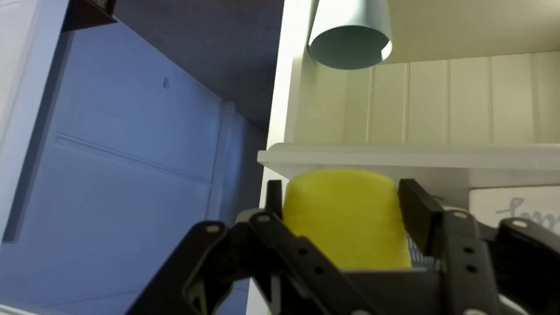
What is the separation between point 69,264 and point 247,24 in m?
2.159

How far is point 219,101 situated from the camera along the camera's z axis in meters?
3.788

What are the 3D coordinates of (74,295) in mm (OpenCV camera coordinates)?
(-1466, 961, 2269)

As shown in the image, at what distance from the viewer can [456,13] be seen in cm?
45.5

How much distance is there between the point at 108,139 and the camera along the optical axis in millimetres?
2518

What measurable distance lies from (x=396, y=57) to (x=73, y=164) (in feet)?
7.882

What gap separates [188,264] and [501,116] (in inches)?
22.35

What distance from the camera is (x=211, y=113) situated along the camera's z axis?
365.0 cm

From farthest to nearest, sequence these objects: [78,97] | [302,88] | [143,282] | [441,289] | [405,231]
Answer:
[143,282]
[78,97]
[302,88]
[405,231]
[441,289]

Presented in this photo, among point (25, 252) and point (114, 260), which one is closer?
point (25, 252)

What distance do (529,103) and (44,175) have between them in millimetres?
2525

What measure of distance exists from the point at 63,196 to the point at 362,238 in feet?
8.494

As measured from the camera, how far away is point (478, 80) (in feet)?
1.750

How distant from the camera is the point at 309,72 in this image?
0.365 meters

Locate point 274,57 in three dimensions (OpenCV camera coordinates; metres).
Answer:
(-0.073, -0.916, 2.858)

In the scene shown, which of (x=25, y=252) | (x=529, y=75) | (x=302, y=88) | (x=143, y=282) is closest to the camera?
(x=302, y=88)

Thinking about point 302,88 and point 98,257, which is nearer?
point 302,88

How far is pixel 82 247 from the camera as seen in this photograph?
2320 mm

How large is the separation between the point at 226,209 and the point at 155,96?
1.548 meters

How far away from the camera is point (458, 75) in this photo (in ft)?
1.791

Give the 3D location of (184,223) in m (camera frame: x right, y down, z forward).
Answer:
(-0.992, 0.650, 3.268)

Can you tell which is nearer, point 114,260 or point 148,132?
point 114,260

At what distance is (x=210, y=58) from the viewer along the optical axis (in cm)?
297.3
